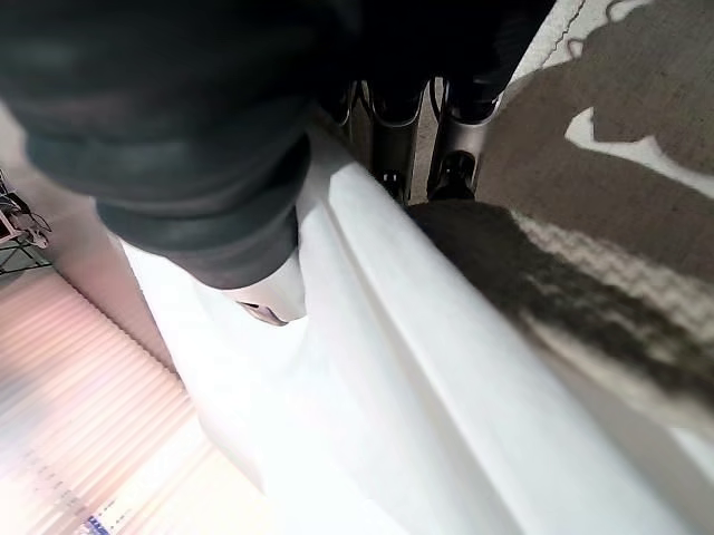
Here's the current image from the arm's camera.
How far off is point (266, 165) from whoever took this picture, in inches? Depth: 3.2 in.
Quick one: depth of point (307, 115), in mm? Depth: 83 mm.
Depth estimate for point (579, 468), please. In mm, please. Depth: 76 mm.
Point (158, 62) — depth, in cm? Close to 6.0 cm.
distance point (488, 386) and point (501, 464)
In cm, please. Somewhere around 1.7 cm.
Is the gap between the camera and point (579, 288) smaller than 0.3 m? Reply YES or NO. YES
